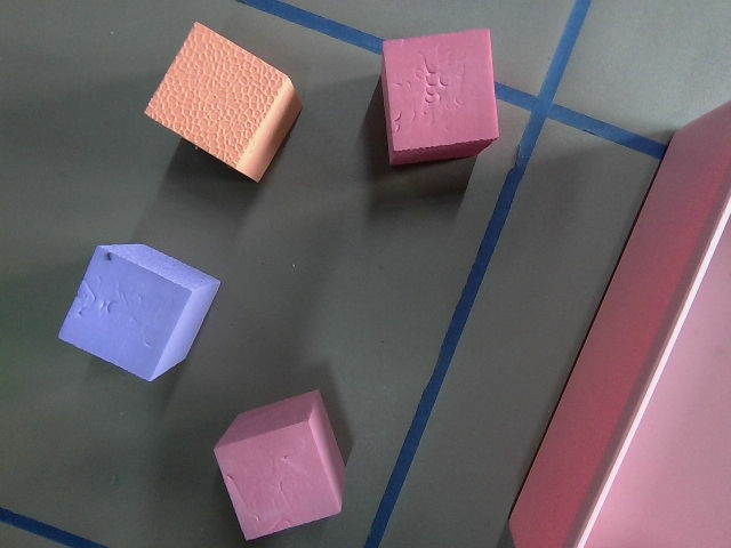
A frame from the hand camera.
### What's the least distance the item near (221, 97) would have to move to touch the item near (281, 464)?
14 cm

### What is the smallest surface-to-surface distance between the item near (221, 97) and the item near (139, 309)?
7 cm

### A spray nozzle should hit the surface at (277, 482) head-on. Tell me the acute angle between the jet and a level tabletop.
89°

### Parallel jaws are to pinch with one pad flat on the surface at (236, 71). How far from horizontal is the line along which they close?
89°

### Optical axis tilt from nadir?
4°

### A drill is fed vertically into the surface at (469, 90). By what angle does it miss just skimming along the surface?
89°

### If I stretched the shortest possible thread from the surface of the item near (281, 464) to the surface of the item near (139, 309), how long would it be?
5 cm

